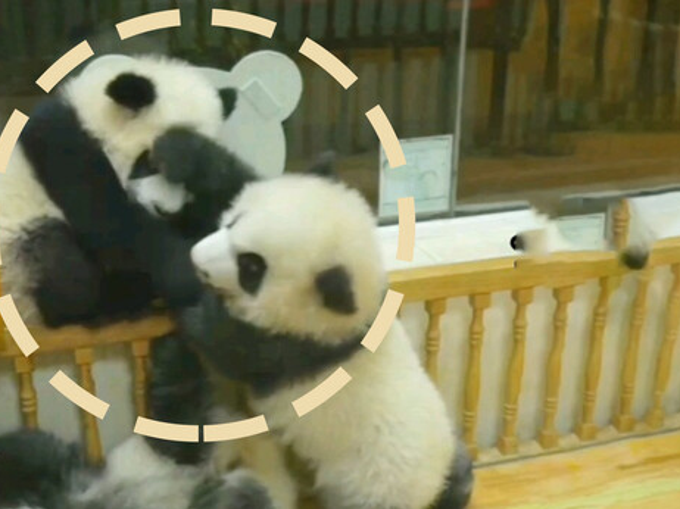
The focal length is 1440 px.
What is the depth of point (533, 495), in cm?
248.0
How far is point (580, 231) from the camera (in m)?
2.52
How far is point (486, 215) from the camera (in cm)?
265.6
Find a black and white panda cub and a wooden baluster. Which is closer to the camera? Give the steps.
Black and white panda cub: at (311, 331), depth ≈ 205.1 cm
Wooden baluster: at (515, 372), depth ≈ 250.8 cm
Depths: 205.1 < 250.8
Closer: black and white panda cub
